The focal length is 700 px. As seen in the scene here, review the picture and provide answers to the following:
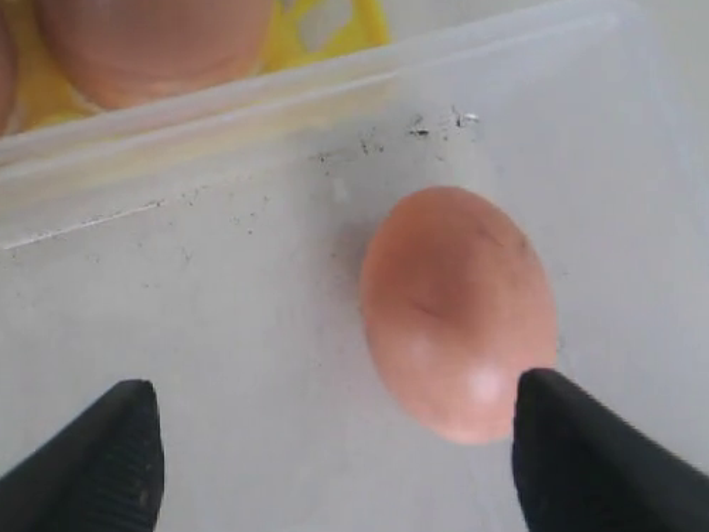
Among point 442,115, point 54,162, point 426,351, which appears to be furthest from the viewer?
point 442,115

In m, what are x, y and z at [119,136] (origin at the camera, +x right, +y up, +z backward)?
(-0.038, 0.021, -0.111)

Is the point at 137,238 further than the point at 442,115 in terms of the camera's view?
No

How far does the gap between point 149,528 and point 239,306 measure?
0.068 m

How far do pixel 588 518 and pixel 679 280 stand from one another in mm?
147

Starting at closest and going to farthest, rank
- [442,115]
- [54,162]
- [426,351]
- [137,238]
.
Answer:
[54,162], [426,351], [137,238], [442,115]

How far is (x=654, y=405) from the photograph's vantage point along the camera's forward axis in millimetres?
213

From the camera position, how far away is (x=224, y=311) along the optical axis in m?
0.172

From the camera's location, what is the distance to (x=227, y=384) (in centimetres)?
17.1

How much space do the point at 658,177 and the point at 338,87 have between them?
13.3 centimetres

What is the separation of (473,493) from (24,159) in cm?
13.9

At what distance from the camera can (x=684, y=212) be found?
22.5 cm

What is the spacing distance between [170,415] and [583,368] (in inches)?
4.56

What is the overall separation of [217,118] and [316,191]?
0.063 meters

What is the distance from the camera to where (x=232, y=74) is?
4.81 inches

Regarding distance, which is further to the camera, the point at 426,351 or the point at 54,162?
the point at 426,351

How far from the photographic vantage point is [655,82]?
22.5cm

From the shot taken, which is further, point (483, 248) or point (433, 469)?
point (433, 469)

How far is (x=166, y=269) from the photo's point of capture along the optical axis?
6.63 inches

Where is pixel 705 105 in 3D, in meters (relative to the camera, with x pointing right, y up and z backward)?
(0.114, 0.052, -0.231)

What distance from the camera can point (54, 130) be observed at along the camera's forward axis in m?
0.109

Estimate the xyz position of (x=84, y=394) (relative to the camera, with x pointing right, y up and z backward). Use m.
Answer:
(-0.062, -0.029, -0.161)

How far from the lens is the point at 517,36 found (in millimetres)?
209
